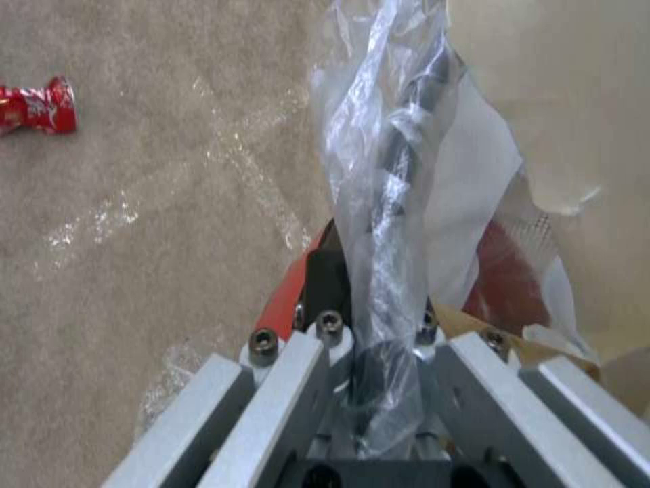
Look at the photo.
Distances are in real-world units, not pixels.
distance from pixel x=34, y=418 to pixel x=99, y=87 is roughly 360 millimetres
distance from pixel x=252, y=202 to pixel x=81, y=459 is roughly 317 millimetres
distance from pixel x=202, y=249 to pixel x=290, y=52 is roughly 378 millimetres
